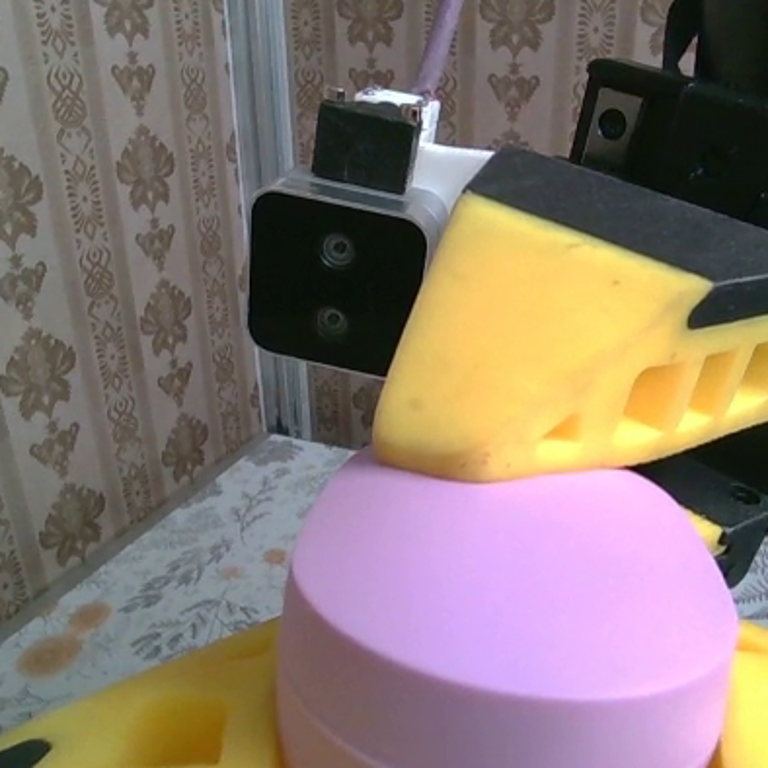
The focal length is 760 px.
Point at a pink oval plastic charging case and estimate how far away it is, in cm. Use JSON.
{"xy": [505, 653], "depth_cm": 5.9}
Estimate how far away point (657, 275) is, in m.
0.084
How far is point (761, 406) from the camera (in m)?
0.106
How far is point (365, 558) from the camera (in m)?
0.068
